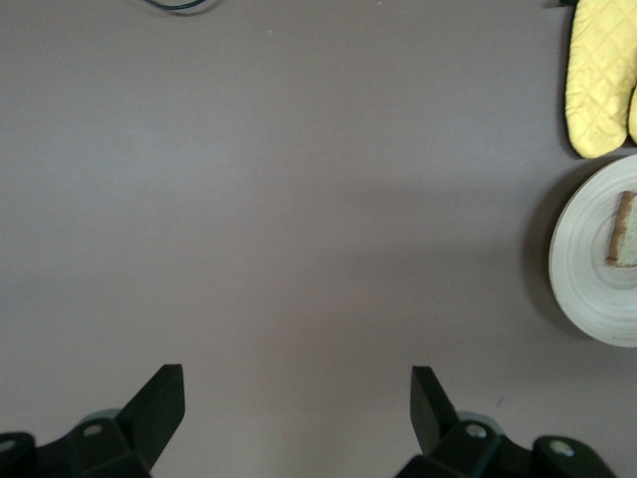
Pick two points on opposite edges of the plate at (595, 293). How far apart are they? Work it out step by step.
Physical size ≈ 25.5 cm
Opposite edges: (593, 175), (593, 337)
Size in the image = 337 - 175 = 162 px
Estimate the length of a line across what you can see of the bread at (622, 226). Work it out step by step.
Physical size ≈ 10.9 cm
Opposite edges: (622, 197), (622, 267)
Size in the image = 267 - 197 = 70 px
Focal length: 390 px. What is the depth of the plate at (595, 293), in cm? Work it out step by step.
Depth = focal length × physical size / size in the image = 390 × 25.5 / 162 = 61.4 cm
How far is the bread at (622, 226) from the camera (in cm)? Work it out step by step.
Depth = focal length × physical size / size in the image = 390 × 10.9 / 70 = 60.7 cm
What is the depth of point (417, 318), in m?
0.61
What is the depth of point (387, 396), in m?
0.63
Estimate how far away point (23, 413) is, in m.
0.59
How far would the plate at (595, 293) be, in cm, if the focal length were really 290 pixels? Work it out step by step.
Depth = focal length × physical size / size in the image = 290 × 25.5 / 162 = 45.6 cm
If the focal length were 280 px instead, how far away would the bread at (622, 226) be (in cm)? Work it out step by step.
Depth = focal length × physical size / size in the image = 280 × 10.9 / 70 = 43.6 cm
